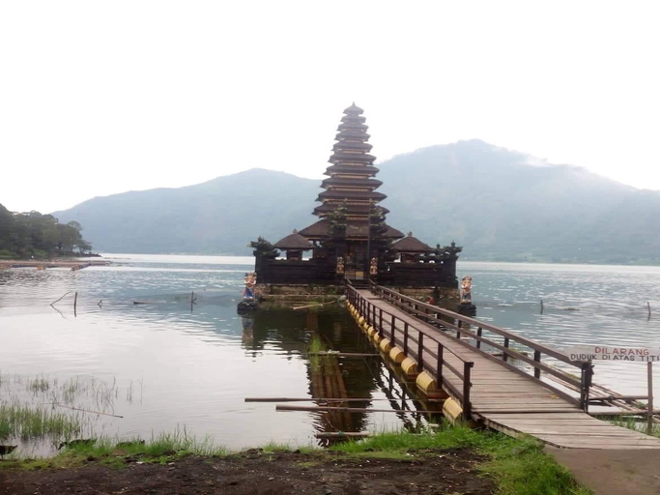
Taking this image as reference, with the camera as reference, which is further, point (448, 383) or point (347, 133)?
point (347, 133)

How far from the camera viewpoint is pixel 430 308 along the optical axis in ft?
61.4

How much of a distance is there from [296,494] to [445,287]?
123 ft

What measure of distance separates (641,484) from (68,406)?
11.3m

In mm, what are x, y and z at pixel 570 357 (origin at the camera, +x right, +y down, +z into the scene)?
(3748, 1710, 8956)

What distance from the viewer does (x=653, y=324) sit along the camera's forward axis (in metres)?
35.9

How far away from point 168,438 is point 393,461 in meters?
3.83

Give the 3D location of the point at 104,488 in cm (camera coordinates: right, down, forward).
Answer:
(-267, 286, 669)

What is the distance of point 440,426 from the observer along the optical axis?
1034 cm

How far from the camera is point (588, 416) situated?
30.4 ft

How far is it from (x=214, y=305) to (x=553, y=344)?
24170 millimetres

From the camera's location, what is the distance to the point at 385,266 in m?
43.2

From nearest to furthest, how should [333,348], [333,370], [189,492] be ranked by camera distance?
[189,492], [333,370], [333,348]

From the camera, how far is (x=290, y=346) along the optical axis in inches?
880

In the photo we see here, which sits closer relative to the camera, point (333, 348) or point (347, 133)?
point (333, 348)

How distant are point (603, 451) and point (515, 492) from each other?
153cm

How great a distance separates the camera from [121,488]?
6.67m

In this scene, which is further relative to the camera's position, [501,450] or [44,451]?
[44,451]

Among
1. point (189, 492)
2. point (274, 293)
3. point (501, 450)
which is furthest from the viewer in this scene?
point (274, 293)

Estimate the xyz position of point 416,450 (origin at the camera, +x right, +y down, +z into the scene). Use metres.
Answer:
(1.22, 2.88, 8.12)

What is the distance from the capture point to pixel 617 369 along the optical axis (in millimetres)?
18657

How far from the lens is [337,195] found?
48559 mm

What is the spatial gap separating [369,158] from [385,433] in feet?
142
